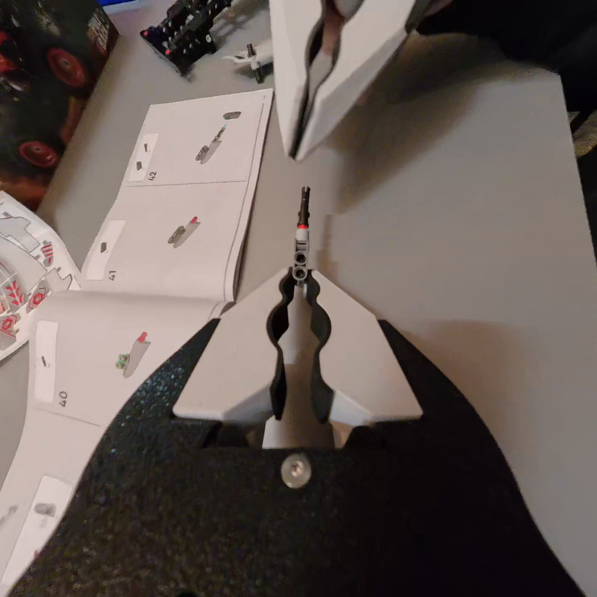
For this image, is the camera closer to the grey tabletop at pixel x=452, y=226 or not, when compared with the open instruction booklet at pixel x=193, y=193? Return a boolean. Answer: True
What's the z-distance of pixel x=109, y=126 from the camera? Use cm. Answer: 25.0 cm.
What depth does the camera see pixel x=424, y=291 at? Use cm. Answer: 14.8 cm.
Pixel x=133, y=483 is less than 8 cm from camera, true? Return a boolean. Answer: True
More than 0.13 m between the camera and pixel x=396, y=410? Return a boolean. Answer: False
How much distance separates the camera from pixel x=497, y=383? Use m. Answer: 0.128 m.
